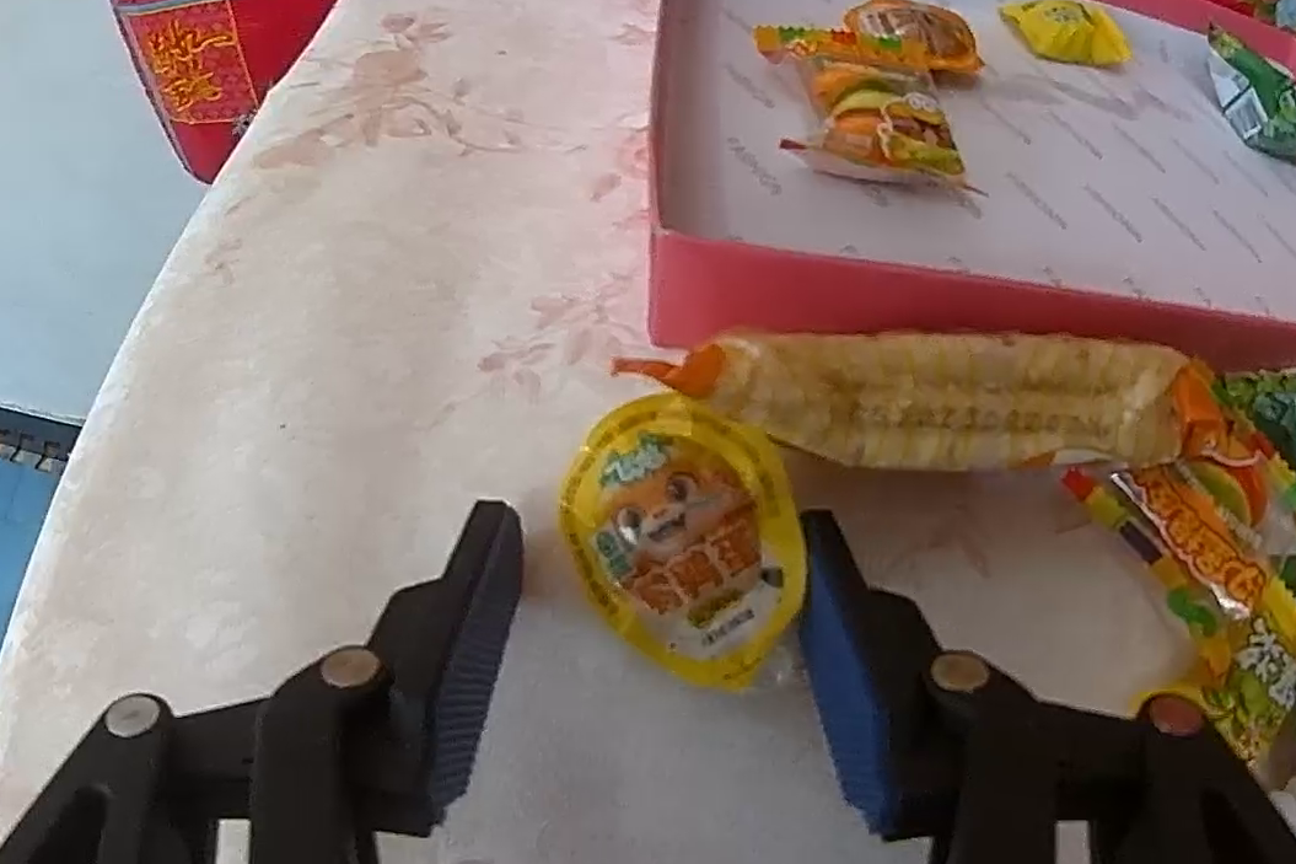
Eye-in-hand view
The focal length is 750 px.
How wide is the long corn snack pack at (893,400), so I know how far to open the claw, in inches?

Around 0.8 inches, I'd say.

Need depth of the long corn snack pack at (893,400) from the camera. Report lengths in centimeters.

Around 10.7 centimeters.

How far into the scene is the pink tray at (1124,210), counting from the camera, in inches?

Around 7.3 inches.

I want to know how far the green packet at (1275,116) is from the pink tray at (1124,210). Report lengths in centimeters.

Approximately 10.1 centimeters.

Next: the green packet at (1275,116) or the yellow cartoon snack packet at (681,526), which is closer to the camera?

It looks like the yellow cartoon snack packet is nearer.

